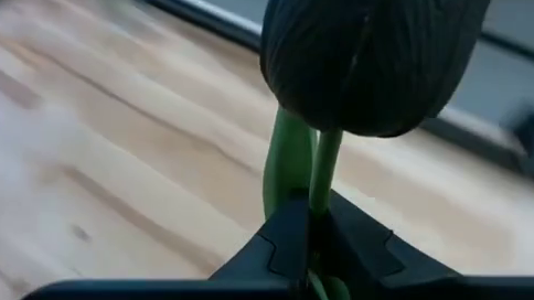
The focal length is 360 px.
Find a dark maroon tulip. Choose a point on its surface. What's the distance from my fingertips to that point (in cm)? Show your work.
Where the fingertips would meet: at (319, 208), depth ≈ 10.9 cm
Dark maroon tulip: at (374, 40), depth ≈ 7.4 cm
Ahead = object depth − fingertip depth = 7.4 − 10.9 = -3.5 cm
Right of the fingertips ≈ 0.8 cm
Down from the fingertips ≈ -4.0 cm
Distance = √(ahead² + right² + down²) = √((-3.5)² + 0.8² + (-4.0)²) = 5.4 cm
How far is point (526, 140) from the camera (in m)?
0.350
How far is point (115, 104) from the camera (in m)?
0.426
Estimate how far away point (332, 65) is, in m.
0.077
